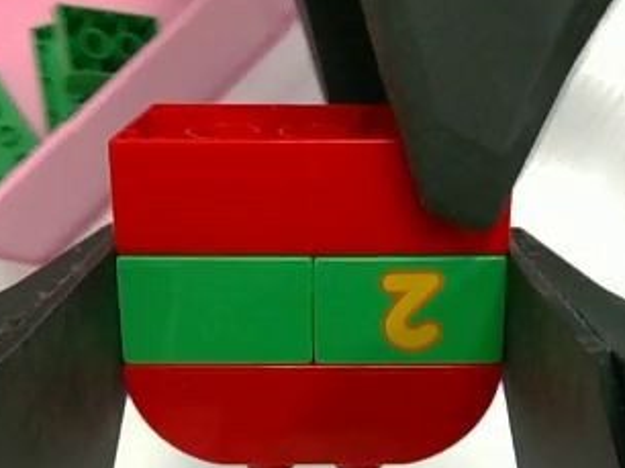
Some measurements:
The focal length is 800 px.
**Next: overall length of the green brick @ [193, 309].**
The length of the green brick @ [193, 309] is about 3.0 centimetres.

